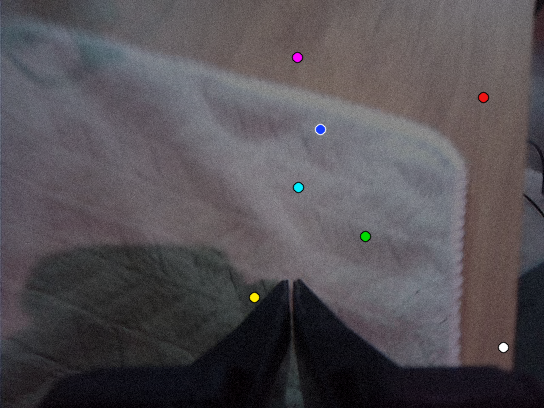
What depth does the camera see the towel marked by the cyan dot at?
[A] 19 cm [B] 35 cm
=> A
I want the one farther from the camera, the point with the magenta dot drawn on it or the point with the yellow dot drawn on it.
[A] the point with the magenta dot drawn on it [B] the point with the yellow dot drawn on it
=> A
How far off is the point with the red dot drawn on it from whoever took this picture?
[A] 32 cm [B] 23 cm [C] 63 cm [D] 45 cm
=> B
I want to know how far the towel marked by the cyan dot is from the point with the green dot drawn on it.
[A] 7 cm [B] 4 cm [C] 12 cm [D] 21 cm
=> B
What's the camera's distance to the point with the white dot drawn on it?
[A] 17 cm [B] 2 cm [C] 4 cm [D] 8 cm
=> A
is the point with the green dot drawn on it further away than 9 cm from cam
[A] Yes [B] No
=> A
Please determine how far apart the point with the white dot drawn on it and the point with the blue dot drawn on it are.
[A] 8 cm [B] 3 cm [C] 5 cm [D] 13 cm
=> D
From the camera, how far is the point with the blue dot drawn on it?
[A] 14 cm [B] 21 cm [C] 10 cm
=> B
